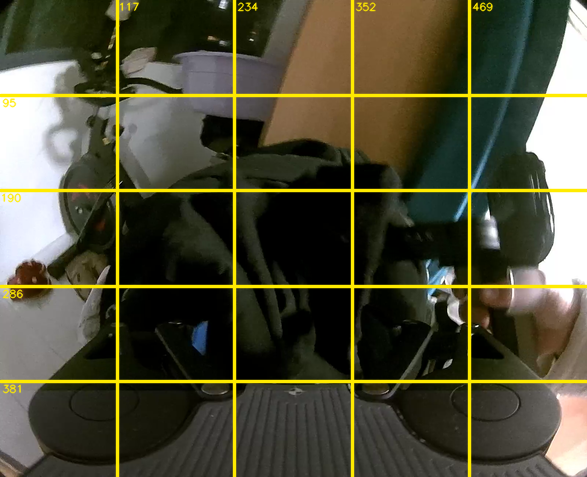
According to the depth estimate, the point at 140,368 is 61 mm from the camera.
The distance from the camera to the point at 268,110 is 656 mm.
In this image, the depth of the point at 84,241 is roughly 1056 mm.
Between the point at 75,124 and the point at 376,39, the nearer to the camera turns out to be the point at 376,39.
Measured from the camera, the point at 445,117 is 351 mm away.
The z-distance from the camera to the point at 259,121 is 701 mm.
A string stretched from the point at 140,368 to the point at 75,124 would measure 1512 mm.
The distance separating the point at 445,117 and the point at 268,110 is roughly 457 mm.
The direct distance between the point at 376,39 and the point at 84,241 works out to 1421 mm.
